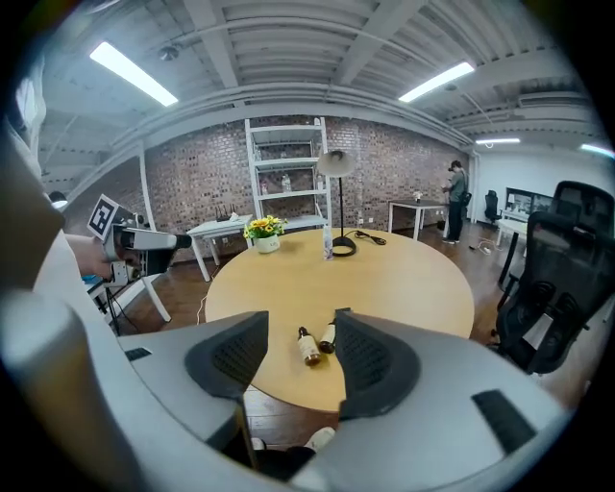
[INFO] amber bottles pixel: (307, 349)
